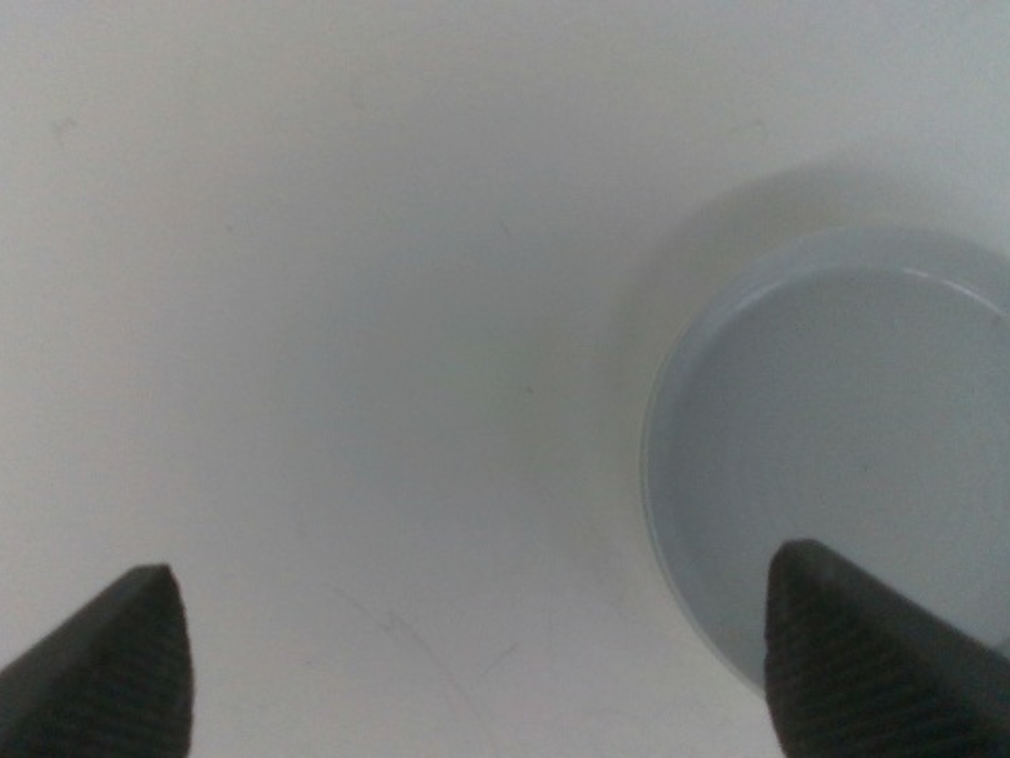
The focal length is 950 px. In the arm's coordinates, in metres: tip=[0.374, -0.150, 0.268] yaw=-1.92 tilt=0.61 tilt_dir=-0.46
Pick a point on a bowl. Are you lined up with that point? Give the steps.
Bowl: at (889, 453)
Where the gripper would land if lowered vertically: (437, 608)
Offset right in the image ≈ 0.173 m
Offset up in the image ≈ 0.049 m
Image right, in the arm's axes = (cos(yaw), sin(yaw)) = (cos(-1.92), sin(-1.92)) = (-0.342, -0.940)
Image up, in the arm's axes = (-sin(yaw), cos(yaw)) = (0.940, -0.342)
Move = offset right × image right + offset up × image up = 0.173 × (-0.342, -0.940) + 0.049 × (0.940, -0.342) = (-0.013, -0.179) m
Target = tip + move = (0.374, -0.150) + (-0.013, -0.179) = (0.361, -0.329) m
Length of the move = √((-0.013)² + (-0.179)²) = 0.179 m
Lined up (within 0.02 m)? 0.179 ≥ 0.02, so no
